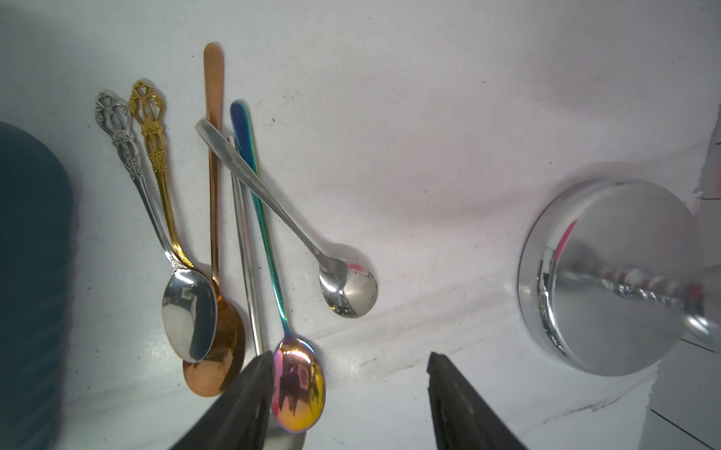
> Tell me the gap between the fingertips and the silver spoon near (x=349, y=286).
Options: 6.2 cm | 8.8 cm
8.8 cm
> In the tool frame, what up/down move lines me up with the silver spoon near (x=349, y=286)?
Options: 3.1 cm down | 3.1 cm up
3.1 cm down
